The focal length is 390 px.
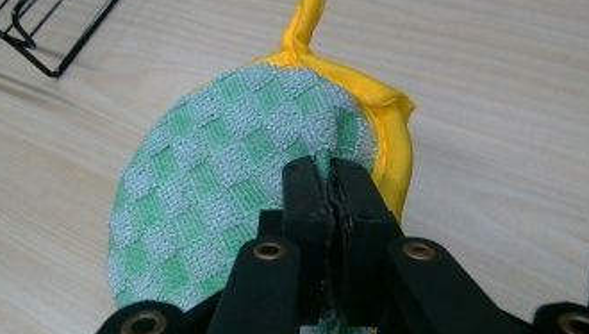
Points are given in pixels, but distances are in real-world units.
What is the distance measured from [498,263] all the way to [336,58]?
0.464ft

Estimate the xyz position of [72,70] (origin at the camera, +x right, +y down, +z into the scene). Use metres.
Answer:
(-0.151, -0.066, 0.259)

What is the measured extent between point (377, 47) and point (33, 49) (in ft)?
0.783

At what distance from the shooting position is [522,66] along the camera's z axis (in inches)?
8.57

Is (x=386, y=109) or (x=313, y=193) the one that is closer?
(x=313, y=193)

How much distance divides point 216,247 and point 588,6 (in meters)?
0.254

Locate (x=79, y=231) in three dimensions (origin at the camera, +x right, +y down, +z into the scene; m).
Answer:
(-0.120, 0.036, 0.213)

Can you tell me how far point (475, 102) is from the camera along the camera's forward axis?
8.37 inches

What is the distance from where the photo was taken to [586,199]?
18.7cm

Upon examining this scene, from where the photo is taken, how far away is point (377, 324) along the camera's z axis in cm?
7.8

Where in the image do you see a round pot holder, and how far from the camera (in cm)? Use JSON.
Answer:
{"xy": [240, 174], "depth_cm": 12.5}

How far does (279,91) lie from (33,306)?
17.8 cm

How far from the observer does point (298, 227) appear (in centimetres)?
7.8

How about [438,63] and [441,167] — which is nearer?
[441,167]

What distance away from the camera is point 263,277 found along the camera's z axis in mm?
65

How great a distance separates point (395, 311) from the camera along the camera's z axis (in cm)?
7.1

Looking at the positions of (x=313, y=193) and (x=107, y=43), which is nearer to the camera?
(x=313, y=193)

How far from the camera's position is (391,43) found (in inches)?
9.22
